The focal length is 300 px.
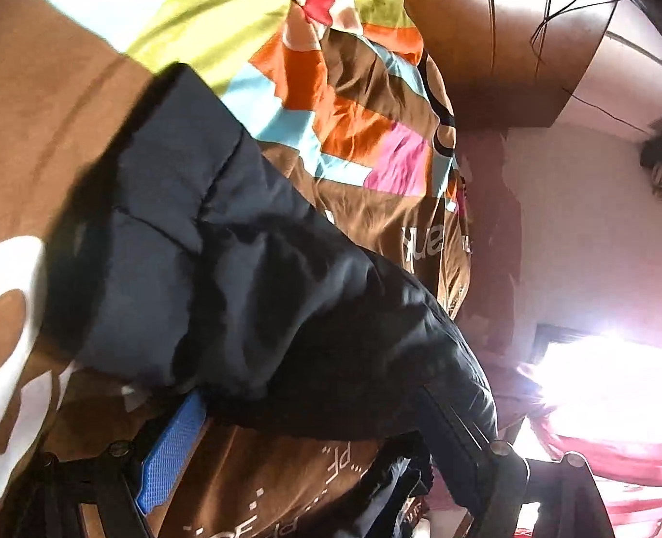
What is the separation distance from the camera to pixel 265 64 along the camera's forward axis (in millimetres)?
136

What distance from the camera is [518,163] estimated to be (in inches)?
41.02

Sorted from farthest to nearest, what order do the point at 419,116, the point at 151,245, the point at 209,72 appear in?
the point at 419,116 > the point at 209,72 > the point at 151,245

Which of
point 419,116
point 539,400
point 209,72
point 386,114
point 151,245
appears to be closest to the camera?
point 151,245

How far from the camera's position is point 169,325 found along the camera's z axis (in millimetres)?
87

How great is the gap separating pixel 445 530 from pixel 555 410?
3.762 feet

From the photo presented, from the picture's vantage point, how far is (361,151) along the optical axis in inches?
9.87

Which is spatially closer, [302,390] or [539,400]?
[302,390]

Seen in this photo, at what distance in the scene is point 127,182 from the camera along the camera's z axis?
75mm

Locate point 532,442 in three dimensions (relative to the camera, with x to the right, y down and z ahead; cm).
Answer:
(105.6, 82.0, 107.1)

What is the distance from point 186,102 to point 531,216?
1336mm

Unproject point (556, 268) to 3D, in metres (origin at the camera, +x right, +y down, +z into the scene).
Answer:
(0.977, -0.042, 1.027)

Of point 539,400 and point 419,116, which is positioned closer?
point 419,116

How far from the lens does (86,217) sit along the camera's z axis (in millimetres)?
67

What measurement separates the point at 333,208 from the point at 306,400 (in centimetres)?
17.4

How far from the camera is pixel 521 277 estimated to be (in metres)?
1.10

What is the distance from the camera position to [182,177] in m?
0.09

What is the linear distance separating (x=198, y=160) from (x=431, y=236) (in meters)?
0.41

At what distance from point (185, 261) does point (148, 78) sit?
0.07 metres

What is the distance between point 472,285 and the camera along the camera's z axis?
1201 mm

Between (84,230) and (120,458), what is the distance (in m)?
0.07

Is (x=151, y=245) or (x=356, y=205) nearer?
(x=151, y=245)

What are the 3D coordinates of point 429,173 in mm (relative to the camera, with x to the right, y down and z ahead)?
(144, -141, 405)
